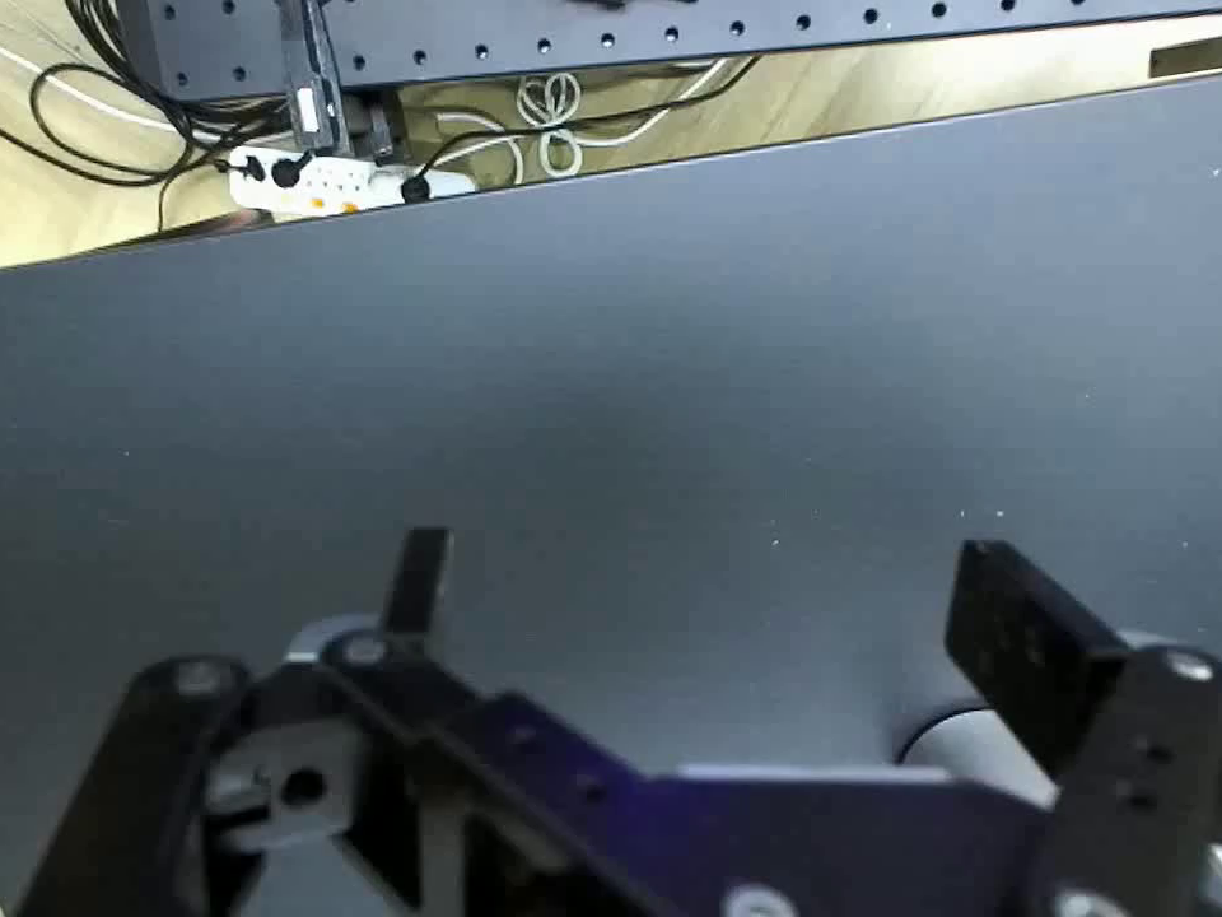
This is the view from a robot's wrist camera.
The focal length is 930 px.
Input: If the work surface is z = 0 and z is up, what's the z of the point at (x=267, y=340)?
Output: Roughly 0 mm
